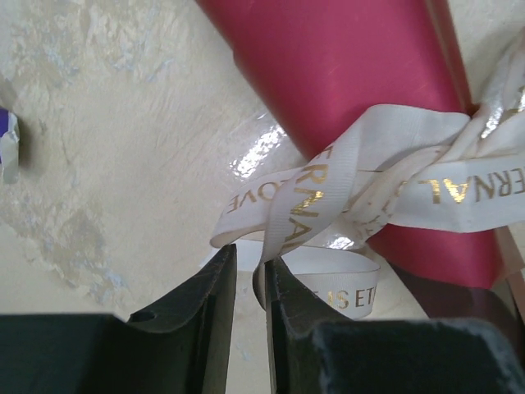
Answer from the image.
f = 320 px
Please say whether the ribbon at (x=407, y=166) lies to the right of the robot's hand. yes
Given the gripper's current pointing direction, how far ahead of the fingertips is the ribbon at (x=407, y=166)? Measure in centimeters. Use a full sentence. The axial distance from the jaws to the ribbon at (x=407, y=166) is 0.5 cm.
